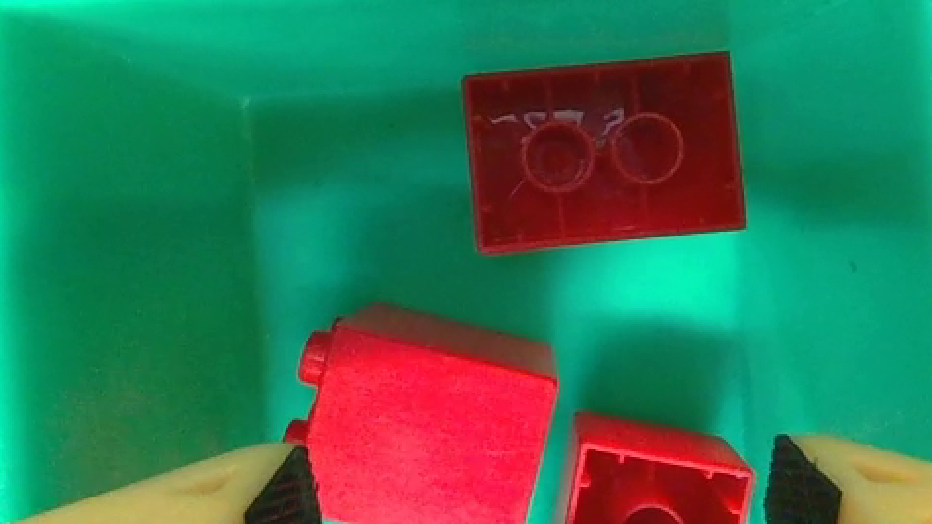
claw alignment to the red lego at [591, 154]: 1 centimetre right and 2 centimetres up.
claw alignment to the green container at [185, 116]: 6 centimetres left and 3 centimetres up.
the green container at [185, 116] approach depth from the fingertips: 5 centimetres.
